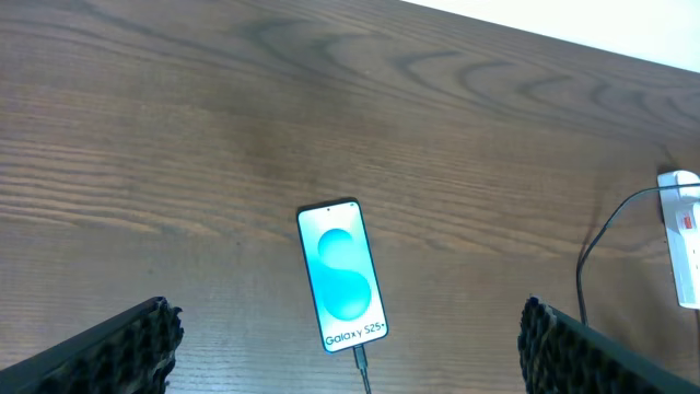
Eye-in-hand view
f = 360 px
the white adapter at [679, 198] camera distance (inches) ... 20.9
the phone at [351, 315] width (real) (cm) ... 7.3
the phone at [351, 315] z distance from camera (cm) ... 38.9
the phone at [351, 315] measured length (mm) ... 162
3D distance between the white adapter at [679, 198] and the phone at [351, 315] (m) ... 0.529
